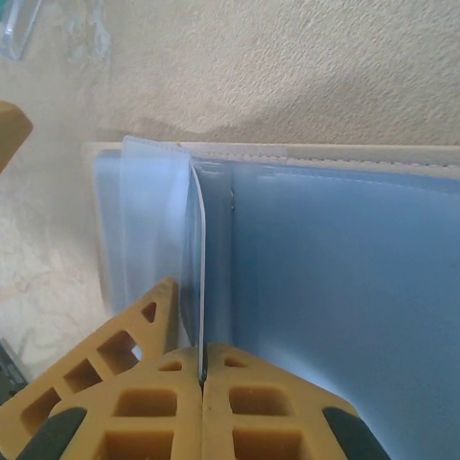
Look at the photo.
**Question:** How would you describe where the card holder at (358,287) is, relative to the fingers, on all three gripper axes? (in metres)
**Answer:** 0.033 m to the right, 0.025 m up and 0.002 m back in the gripper frame.

